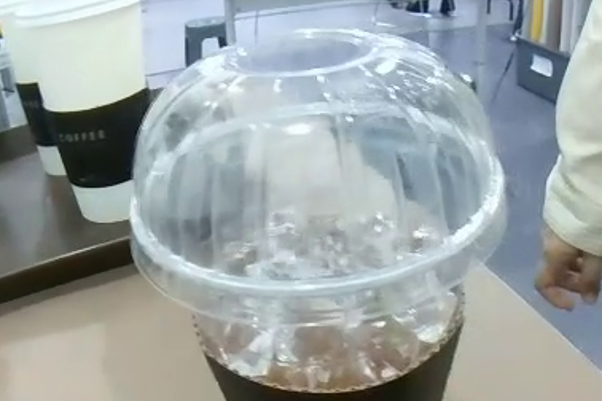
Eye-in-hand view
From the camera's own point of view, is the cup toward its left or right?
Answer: left
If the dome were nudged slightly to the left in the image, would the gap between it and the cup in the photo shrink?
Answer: yes
